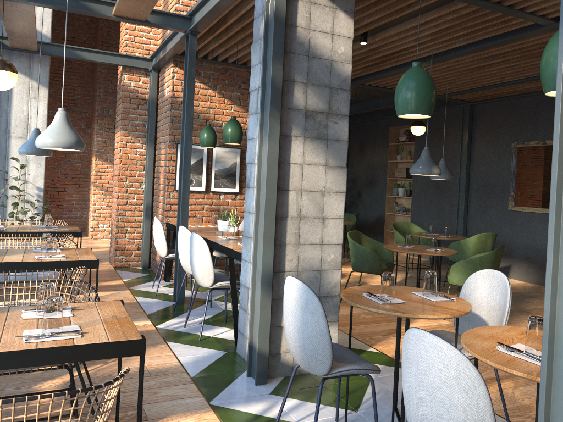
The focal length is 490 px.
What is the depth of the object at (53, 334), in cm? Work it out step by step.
Opposite edges: (16, 337), (82, 331)
Physical size ≈ 26.2 cm
Apparent size = √((82 - 16)² + (337 - 331)²) = 66 px
Distance from the camera = focal length · physical size / apparent size = 490 · 26.2 / 66 = 194.5 cm
